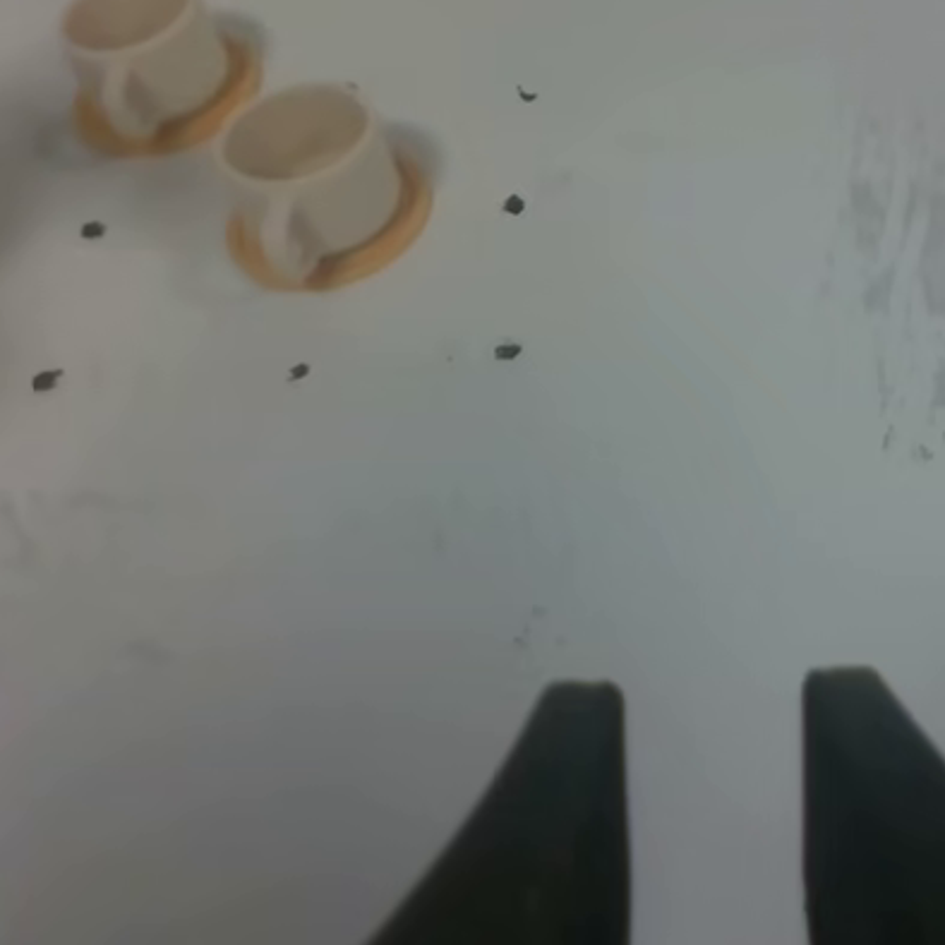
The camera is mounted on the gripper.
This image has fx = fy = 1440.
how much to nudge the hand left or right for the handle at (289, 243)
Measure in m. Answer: left by 0.124 m
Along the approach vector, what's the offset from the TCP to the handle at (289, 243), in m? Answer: approx. 0.377 m
